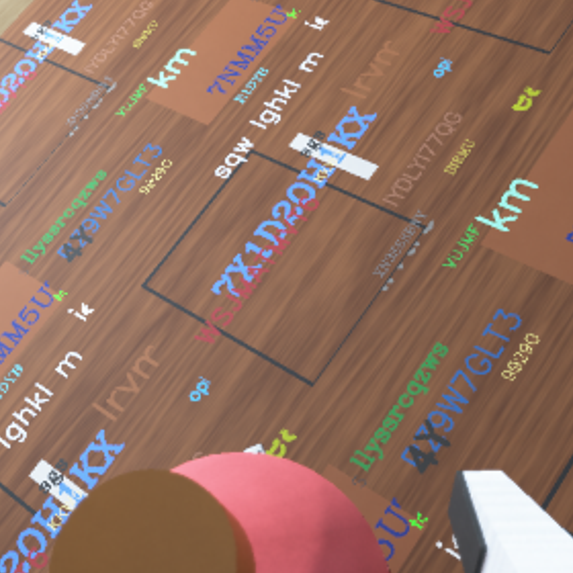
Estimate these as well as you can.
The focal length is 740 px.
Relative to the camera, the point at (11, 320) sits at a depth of 353mm.
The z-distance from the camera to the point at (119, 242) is 364mm.
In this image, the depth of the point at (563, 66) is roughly 366mm.
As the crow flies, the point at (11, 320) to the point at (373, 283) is 173mm.
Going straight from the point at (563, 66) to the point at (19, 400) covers 294mm.
